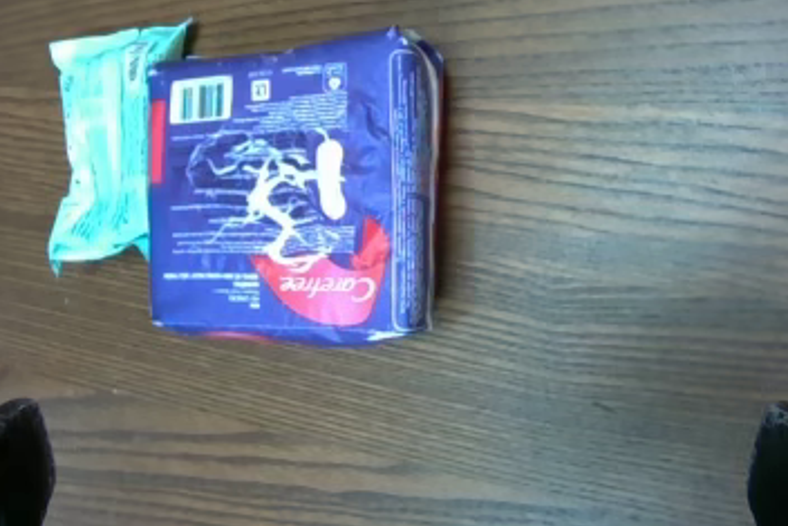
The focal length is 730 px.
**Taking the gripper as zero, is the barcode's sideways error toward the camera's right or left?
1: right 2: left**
2

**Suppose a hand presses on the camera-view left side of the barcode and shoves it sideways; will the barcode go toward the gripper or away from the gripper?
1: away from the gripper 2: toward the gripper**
2

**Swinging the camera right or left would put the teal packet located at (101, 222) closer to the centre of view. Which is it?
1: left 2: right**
1

